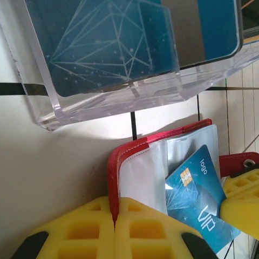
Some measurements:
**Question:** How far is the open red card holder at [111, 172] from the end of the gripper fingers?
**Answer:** 1.7 centimetres.

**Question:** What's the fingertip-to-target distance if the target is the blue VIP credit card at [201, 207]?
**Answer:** 8.8 centimetres.

